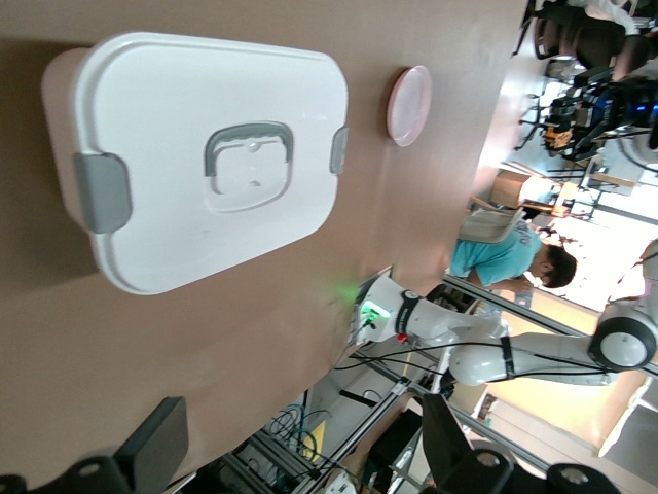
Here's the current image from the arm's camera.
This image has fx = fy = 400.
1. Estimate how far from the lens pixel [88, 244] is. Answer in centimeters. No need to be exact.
Approximately 47 centimeters.
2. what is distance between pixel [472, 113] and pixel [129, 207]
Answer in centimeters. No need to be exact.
Straight line: 120 centimeters.
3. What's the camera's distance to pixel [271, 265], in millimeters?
Close to 757 millimeters.
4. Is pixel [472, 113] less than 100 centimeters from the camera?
No.
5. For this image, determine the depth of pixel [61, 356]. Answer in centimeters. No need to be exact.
Depth: 49 centimeters.
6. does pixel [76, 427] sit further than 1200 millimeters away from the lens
No.
